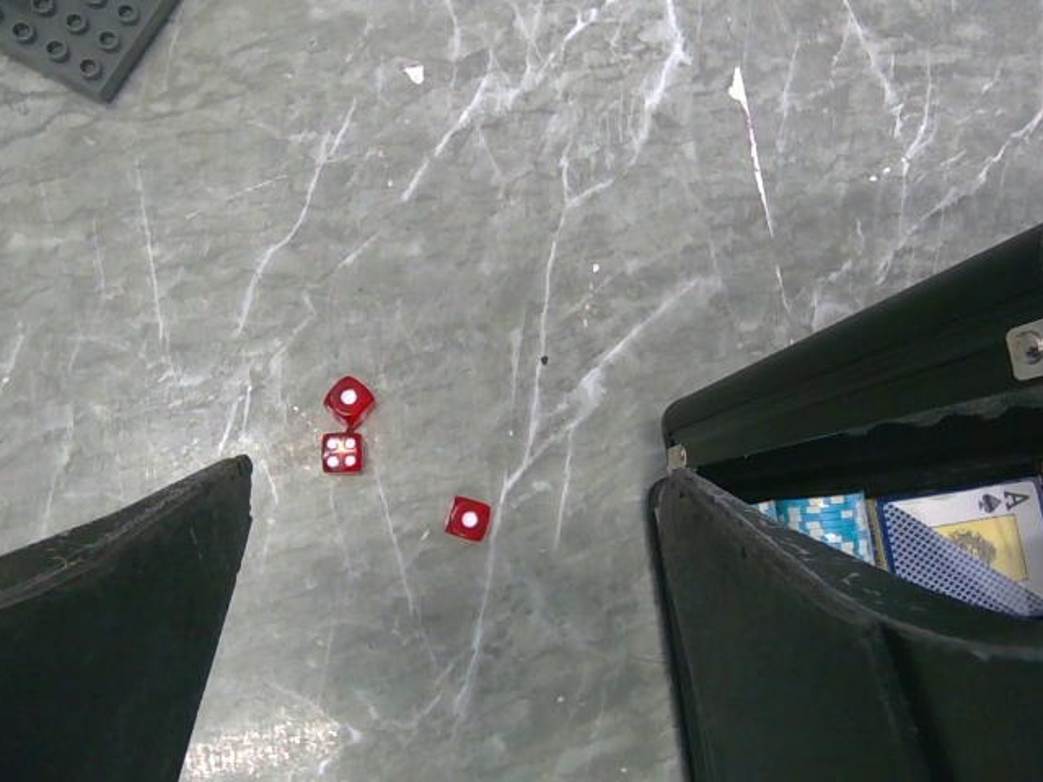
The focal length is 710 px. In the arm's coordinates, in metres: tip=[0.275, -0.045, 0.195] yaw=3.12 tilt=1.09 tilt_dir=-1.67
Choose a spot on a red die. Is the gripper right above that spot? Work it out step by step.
Red die: pixel (466, 525)
Spot straight below the gripper: (408, 507)
Error right in the image ≈ 0.025 m
Error up in the image ≈ -0.007 m
Image right, in the arm's axes = (cos(yaw), sin(yaw)) = (cos(3.12), sin(3.12)) = (-1.000, 0.022)
Image up, in the arm's axes = (-sin(yaw), cos(yaw)) = (-0.022, -1.000)
Move = error right · image right + error up · image up = 0.025 · (-1.000, 0.022) + (-0.007) · (-0.022, -1.000) = (-0.025, 0.008) m
New position = tip + move = (0.275, -0.045) + (-0.025, 0.008) = (0.250, -0.037) m
Length of the move = √((-0.025)² + 0.008²) = 0.026 m
Lined up (within 0.02 m)? 0.026 ≥ 0.02, so no
